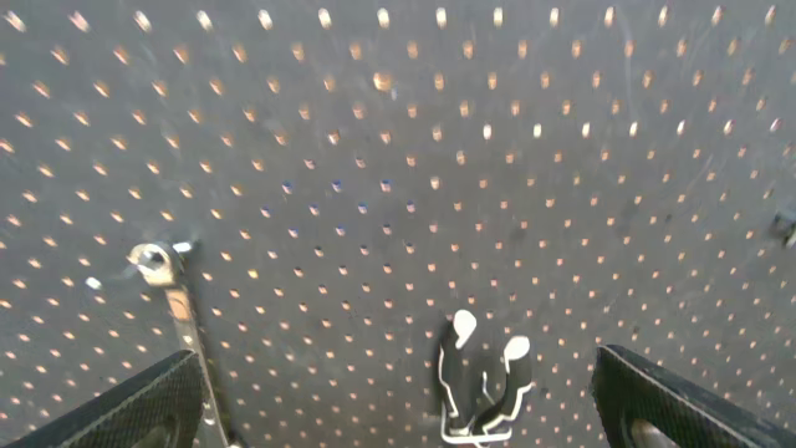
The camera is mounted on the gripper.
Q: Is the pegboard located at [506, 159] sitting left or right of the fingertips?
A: right
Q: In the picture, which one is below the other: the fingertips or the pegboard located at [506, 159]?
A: the fingertips
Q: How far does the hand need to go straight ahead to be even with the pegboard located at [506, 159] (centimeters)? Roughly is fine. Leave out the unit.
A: 13
